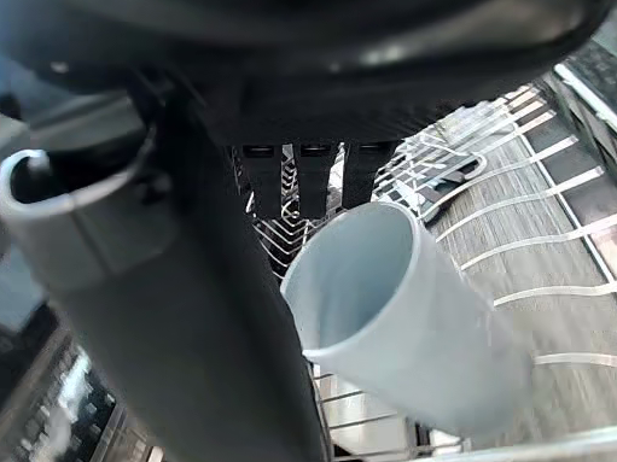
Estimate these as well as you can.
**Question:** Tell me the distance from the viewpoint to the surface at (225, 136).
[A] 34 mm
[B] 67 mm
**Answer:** [B] 67 mm

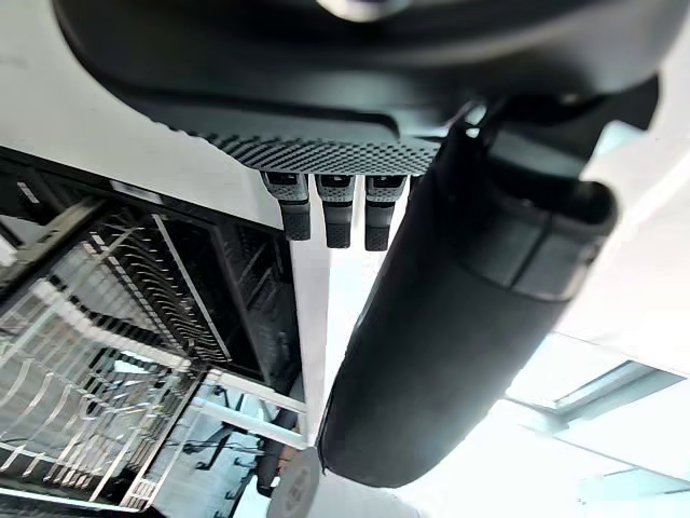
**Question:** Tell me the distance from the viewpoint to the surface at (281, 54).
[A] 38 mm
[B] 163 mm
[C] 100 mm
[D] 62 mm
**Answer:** [A] 38 mm

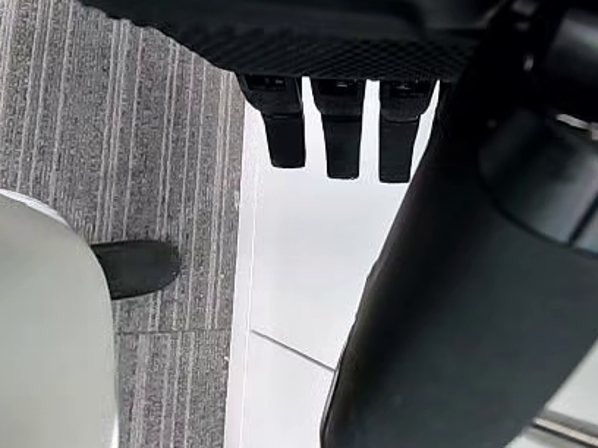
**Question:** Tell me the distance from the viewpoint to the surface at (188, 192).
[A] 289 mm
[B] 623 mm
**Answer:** [B] 623 mm

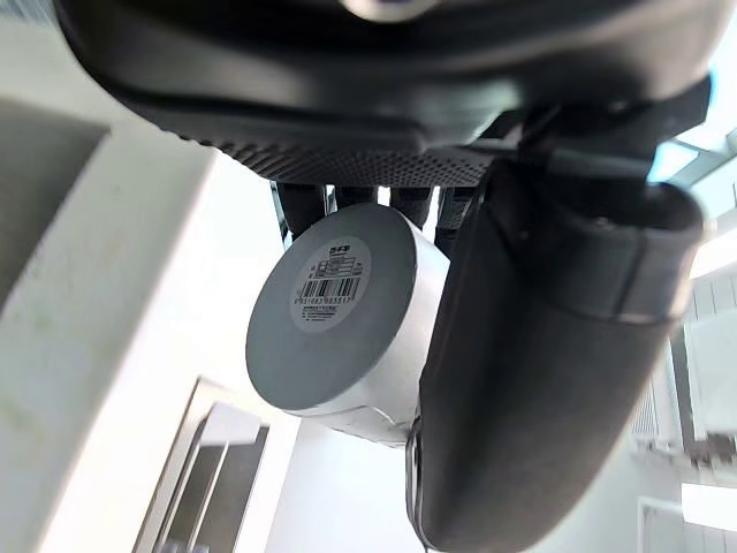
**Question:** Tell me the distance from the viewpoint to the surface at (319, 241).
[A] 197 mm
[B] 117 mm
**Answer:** [B] 117 mm

